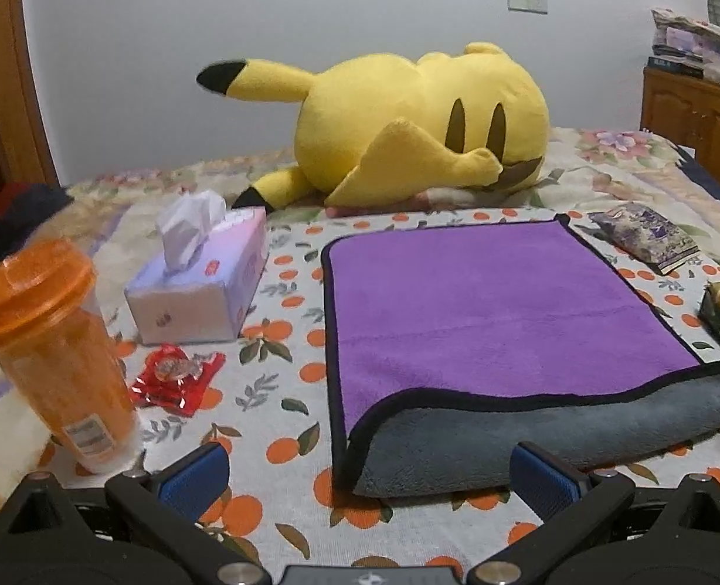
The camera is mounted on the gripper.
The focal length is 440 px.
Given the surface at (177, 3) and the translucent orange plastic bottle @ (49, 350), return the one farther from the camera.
The surface at (177, 3).
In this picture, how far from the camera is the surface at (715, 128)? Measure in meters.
About 1.115 meters.
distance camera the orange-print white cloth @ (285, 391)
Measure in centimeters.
About 28.7 centimeters.
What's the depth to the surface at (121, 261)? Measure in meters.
About 0.533 meters.
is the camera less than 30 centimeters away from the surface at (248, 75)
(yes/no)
No.
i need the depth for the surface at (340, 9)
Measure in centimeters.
About 134.5 centimeters.
